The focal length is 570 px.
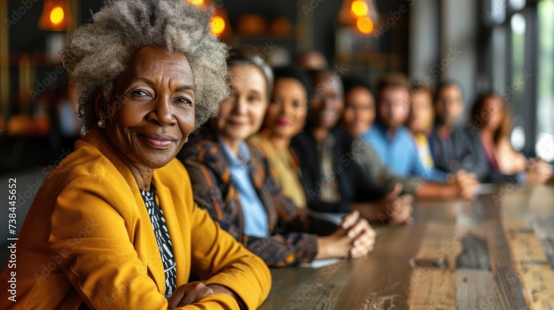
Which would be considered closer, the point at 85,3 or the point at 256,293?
the point at 256,293

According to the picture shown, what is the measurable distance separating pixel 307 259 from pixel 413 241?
0.49m

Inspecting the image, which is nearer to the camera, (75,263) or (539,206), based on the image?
(75,263)

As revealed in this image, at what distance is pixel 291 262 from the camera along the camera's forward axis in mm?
1596

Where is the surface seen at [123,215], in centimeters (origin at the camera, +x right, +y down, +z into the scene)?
(-26, 10, 98)

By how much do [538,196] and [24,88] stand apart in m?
6.80

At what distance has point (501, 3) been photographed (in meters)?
5.77

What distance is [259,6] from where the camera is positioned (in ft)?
25.4

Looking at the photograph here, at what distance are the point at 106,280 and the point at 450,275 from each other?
93 centimetres

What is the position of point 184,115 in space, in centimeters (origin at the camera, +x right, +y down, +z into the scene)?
(-18, -8, 110)

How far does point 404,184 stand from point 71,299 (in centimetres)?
215

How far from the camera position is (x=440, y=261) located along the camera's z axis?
1.63m

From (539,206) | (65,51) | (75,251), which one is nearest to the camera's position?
(75,251)

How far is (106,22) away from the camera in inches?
42.3

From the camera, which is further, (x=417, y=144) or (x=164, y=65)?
(x=417, y=144)

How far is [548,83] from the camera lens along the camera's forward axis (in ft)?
13.8

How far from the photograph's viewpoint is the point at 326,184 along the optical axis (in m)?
2.75

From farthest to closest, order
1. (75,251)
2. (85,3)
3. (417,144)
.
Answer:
(85,3), (417,144), (75,251)

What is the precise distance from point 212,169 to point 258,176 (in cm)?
29

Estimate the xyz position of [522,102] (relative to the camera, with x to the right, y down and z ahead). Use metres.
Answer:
(2.10, -0.45, 4.86)

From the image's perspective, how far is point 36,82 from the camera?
774cm

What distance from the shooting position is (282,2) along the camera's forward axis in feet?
25.4

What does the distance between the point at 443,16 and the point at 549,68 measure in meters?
2.80
